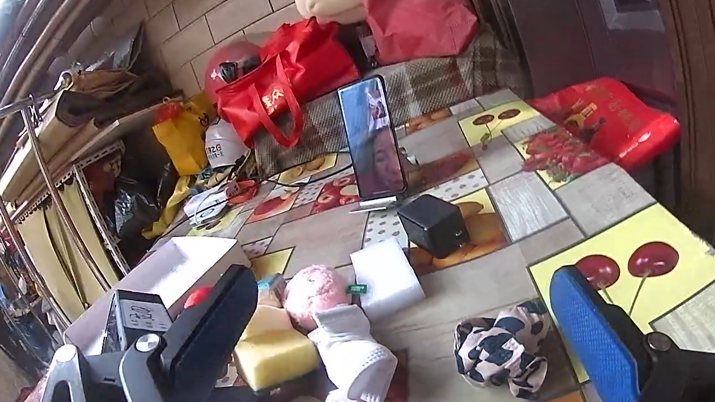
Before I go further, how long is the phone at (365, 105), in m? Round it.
I'd put the phone at (365, 105) at 0.16 metres.
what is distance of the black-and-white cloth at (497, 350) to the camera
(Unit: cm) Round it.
16 centimetres, roughly.
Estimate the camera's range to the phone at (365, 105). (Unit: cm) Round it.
46 centimetres from the camera.
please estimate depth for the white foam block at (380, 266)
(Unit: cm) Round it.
30 centimetres.
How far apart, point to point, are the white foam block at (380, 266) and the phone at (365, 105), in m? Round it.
I'd say 0.23 metres.
